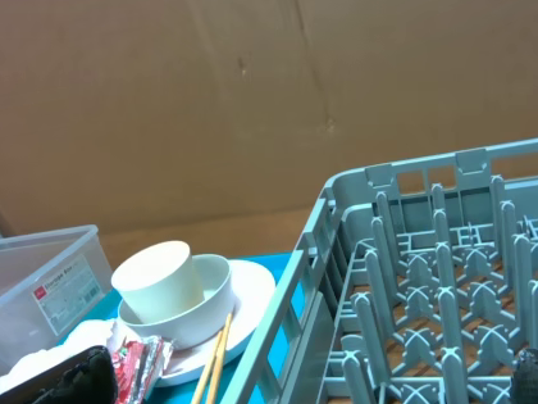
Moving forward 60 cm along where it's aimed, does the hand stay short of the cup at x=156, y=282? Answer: No
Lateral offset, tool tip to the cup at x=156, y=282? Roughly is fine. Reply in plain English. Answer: I need to move sideways to line up with the cup at x=156, y=282, and the move is 14 cm left.
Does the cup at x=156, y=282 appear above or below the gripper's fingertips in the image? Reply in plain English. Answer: The cup at x=156, y=282 appears above the gripper's fingertips in the image.
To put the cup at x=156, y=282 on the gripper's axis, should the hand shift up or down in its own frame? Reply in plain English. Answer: To aim directly at the cup at x=156, y=282, the end effector must shift, in its own frame, down.
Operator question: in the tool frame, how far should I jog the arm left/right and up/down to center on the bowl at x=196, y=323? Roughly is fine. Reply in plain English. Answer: To line the gripper up with the bowl at x=196, y=323 in its own frame, it should move 11 cm left and 18 cm down.
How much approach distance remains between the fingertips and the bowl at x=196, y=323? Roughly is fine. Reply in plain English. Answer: The bowl at x=196, y=323 lies ahead of the gripper tips, along the gripper axis, by 24 cm.
